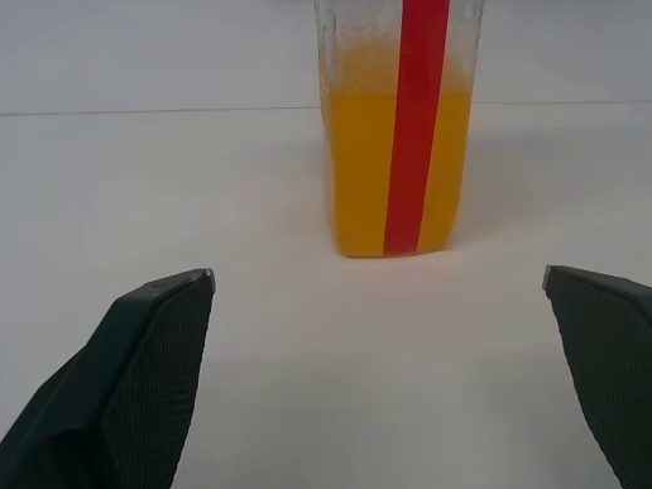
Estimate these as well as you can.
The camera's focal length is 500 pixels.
Input: In terms of distance from the camera, by what margin does the point at (387,250) exceed the point at (623,483)? A rough figure will do. Answer in a sentence.
Output: Depth-wise, the point at (387,250) exceeds the point at (623,483) by 10 centimetres.
Input: Depth reading at the point at (145,461)? A rough figure will do. Answer in a sentence.
Output: From the lens, the point at (145,461) is about 7 centimetres away.
Input: Length of the straight line joining the translucent orange-yellow drink at (367,153) and the point at (356,428)? A rough figure will do. Answer in a sentence.
Output: The actual distance between the translucent orange-yellow drink at (367,153) and the point at (356,428) is close to 8 centimetres.
Input: Which is farther out, the point at (96,375) or the translucent orange-yellow drink at (367,153)? Answer in a sentence.
Output: Of the point at (96,375) and the translucent orange-yellow drink at (367,153), the one farther from the camera is the translucent orange-yellow drink at (367,153).
Input: Along the viewing direction, how far away is the point at (356,428)? A rough figure will do. Answer in a sentence.
Output: The distance from the camera to the point at (356,428) comes out to 12 centimetres.
Input: The point at (441,380) closer than 18 centimetres to the lens?
Output: Yes
Input: From the camera, how far is the point at (463,23)? A rough figure will do. Answer in a sentence.
Output: Relative to the camera, the point at (463,23) sits at a depth of 14 centimetres.
